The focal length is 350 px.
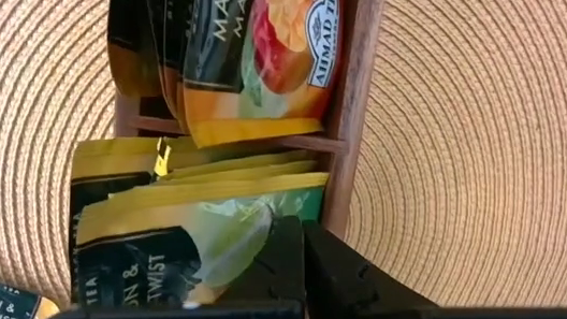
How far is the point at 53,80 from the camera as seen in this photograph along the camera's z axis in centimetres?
14.8

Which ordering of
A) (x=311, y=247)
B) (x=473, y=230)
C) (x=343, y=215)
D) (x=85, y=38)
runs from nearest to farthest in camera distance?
(x=311, y=247) < (x=343, y=215) < (x=85, y=38) < (x=473, y=230)

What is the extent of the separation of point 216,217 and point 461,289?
14.9 cm

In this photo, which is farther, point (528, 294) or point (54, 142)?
point (528, 294)

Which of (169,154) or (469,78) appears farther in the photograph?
(469,78)

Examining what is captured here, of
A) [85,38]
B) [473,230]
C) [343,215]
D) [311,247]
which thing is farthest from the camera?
[473,230]

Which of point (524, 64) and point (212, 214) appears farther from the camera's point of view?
point (524, 64)

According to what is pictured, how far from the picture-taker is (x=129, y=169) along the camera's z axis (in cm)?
9.3

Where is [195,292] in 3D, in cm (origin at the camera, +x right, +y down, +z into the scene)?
(-2.4, 3.7, 9.3)

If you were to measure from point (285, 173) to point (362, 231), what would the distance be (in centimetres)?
8.0

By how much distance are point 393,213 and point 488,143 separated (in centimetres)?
5.6

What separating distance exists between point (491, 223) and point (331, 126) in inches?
4.62

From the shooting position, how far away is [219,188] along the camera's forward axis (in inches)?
3.75

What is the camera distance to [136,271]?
88mm

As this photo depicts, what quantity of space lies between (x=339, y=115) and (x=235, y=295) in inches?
2.73

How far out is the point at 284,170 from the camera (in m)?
0.11

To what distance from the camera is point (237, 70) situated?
3.26 inches

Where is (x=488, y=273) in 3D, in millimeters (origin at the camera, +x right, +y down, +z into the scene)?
(106, 59, 181)

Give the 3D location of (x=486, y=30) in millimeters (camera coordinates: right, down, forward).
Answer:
(92, -58, 161)

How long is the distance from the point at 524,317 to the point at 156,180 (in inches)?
3.31

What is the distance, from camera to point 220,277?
0.10 metres

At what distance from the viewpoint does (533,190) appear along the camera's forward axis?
0.576 ft

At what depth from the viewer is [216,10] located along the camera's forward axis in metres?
0.07
